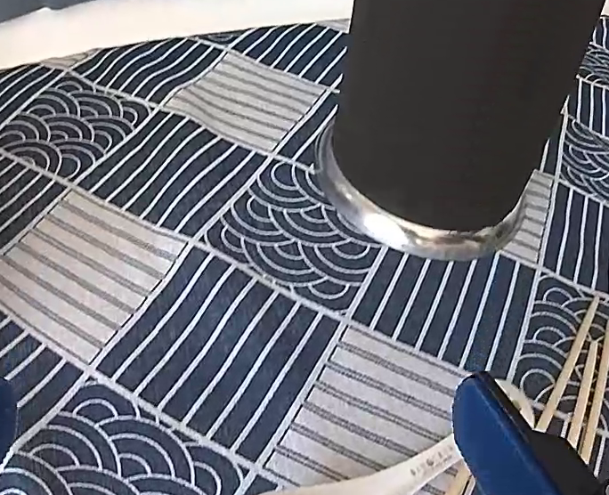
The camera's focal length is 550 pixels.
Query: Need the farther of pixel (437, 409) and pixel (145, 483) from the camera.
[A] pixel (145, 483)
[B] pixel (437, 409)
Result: B
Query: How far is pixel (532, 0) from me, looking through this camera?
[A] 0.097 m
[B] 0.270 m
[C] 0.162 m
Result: C
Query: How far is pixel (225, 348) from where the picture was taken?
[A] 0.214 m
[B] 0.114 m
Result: A
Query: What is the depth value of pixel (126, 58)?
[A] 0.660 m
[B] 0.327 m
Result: B
